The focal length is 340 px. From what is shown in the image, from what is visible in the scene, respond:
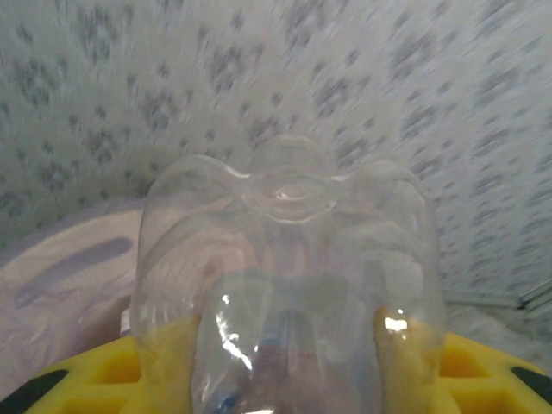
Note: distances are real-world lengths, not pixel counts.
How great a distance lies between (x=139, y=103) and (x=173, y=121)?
0.038 m

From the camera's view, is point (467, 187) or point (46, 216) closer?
point (46, 216)

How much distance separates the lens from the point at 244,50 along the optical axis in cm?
32.0

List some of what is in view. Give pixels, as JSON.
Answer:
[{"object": "clear ribbed bottle", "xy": [289, 234]}]

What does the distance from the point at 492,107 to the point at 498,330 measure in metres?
0.546

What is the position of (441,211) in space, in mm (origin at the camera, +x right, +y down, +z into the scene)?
(258, 7, 539)

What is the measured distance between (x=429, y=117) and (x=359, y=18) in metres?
0.153

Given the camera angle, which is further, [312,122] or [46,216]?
[46,216]

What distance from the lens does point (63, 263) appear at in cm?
23.1

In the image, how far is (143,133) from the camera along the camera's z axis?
379 millimetres

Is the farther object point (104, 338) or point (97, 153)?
point (97, 153)

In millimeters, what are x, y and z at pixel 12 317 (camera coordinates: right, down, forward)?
(-180, 74, 225)

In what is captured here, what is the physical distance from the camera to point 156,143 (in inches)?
15.40

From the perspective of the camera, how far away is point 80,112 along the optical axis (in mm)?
353

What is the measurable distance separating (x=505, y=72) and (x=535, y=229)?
376 mm

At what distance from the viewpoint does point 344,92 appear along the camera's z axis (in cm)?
36.4

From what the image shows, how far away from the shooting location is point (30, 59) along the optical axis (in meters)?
0.308

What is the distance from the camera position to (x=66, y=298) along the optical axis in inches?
9.98
